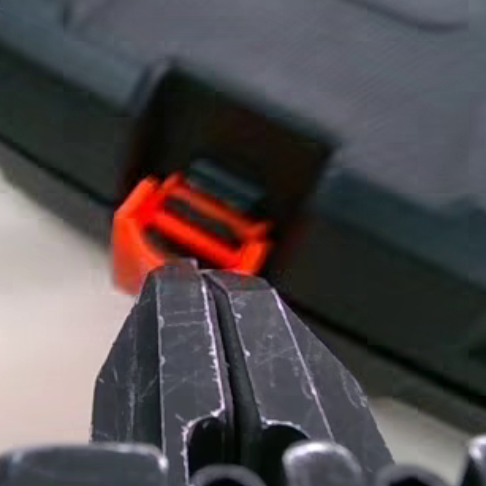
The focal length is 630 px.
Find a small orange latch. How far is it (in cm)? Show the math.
Pixel: (167, 222)
Endpoints: (113, 239), (247, 218)
Span in pixels = √((247 - 113)² + (239 - 218)²) = 136 px
True span ≈ 2.8 cm
Distance from the camera = focal length × true span / span in pixels = 630 × 2.8 / 136 = 13.0 cm
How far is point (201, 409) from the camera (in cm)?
6.3
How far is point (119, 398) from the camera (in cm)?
6.8
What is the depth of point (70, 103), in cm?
12.9
